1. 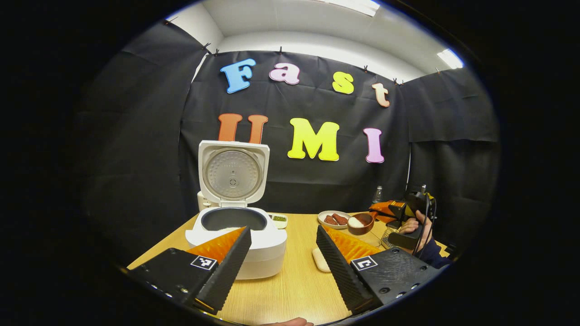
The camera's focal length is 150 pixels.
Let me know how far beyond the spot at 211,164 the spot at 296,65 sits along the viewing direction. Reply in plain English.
My estimate is 48.7 centimeters.

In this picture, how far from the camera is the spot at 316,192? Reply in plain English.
It's about 92.9 centimeters away.

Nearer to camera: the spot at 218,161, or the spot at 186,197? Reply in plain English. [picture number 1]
The spot at 218,161, by the look of it.

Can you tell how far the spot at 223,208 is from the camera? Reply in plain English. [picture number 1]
Roughly 40.9 centimeters.

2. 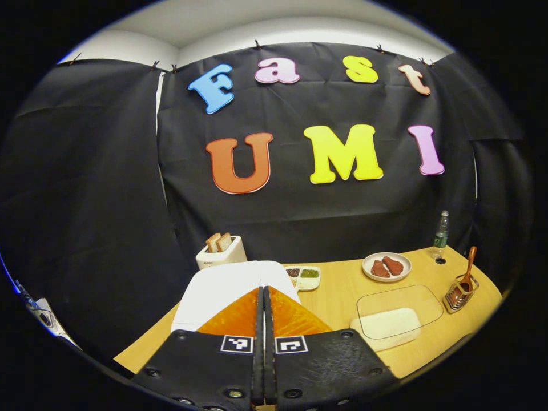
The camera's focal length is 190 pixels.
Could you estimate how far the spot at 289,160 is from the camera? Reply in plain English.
Roughly 79.3 centimeters from the viewpoint.

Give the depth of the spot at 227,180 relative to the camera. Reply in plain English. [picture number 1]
Roughly 44.2 centimeters.

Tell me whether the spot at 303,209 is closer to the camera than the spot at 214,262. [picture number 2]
Nope.

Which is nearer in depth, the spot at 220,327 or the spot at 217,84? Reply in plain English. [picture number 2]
The spot at 220,327, by the look of it.

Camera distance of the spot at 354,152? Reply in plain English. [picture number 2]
75.7 centimeters or so.

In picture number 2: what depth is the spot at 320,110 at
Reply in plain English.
74.5 centimeters or so.

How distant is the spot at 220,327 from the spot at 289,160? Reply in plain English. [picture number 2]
approx 78.6 centimeters

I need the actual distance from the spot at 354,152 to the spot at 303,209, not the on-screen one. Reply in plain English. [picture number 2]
Around 39.1 centimeters, point to point.

